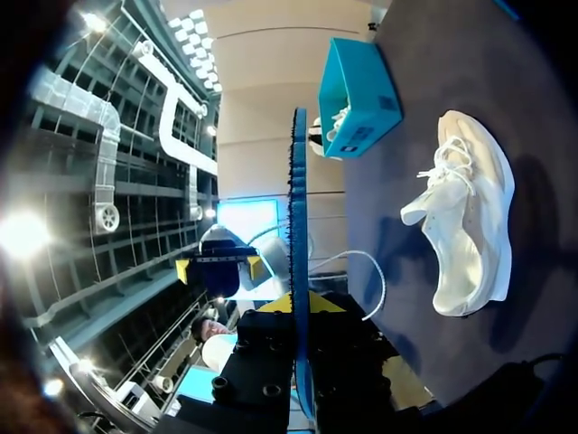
The distance from the shoe near (465, 217) to pixel (322, 191) is 6ft.
Of pixel (223, 69) and the shoe near (465, 217), the shallower in depth is the shoe near (465, 217).
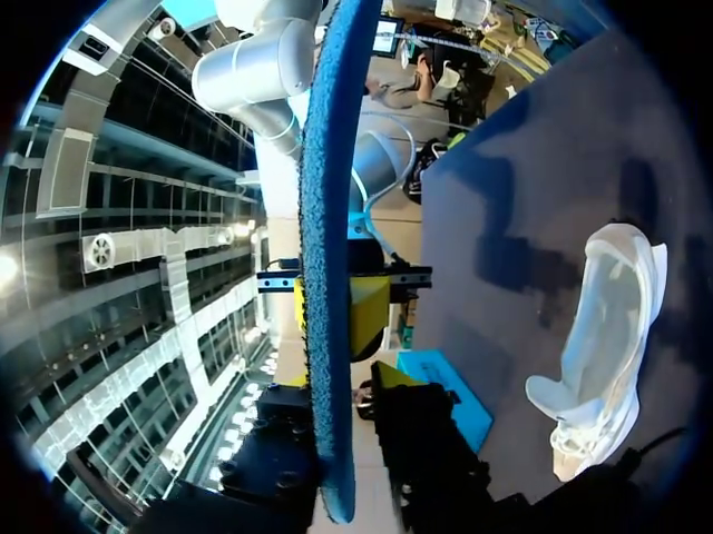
The distance from pixel (285, 316) to pixel (540, 201) is 9ft.
Of pixel (285, 316) and pixel (540, 201), the shallower in depth is pixel (540, 201).
